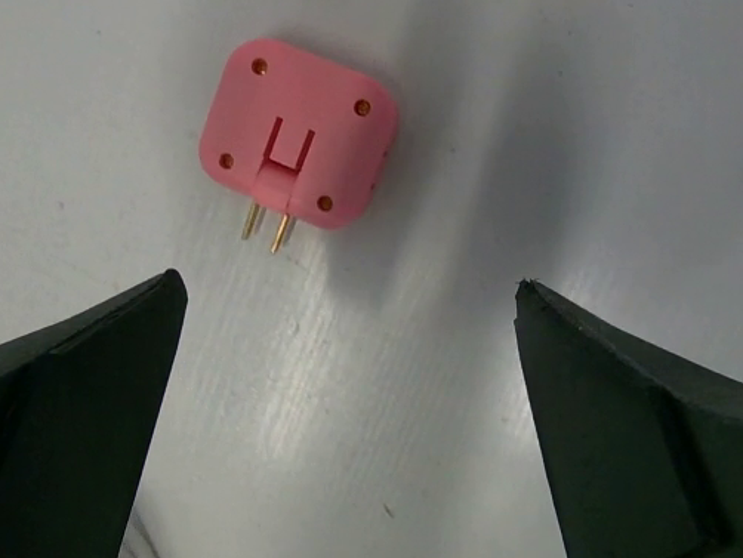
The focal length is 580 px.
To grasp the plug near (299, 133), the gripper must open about 6.5 centimetres.
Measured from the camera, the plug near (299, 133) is 20.3 centimetres away.
